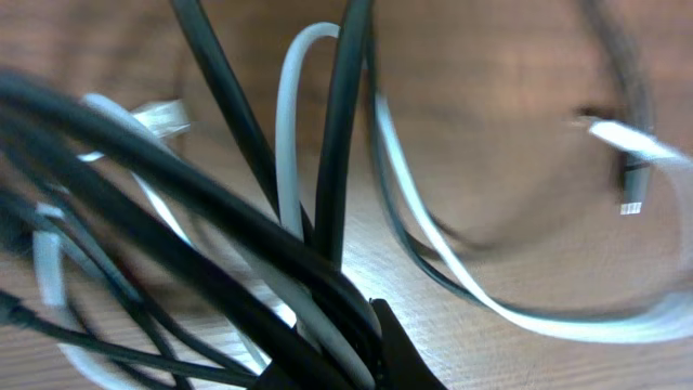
From where the picture was taken, the spot at pixel column 538, row 238 is about 168 millimetres away.
The depth of the spot at pixel column 583, row 46 is 153 millimetres.
Measured from the camera, the spot at pixel column 73, row 56 is 131 millimetres away.
